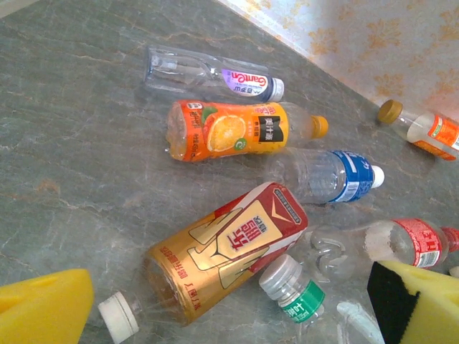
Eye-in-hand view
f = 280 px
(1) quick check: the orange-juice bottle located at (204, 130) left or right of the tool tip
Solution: left
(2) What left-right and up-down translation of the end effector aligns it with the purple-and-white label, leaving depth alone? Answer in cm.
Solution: right: 1.7 cm; up: 1.9 cm
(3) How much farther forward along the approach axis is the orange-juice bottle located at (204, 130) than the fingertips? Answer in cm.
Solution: 19.3 cm
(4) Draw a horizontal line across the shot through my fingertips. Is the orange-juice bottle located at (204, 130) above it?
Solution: yes
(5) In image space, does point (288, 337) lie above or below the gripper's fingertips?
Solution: below
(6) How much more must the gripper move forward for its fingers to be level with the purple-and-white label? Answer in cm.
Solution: 28.8 cm
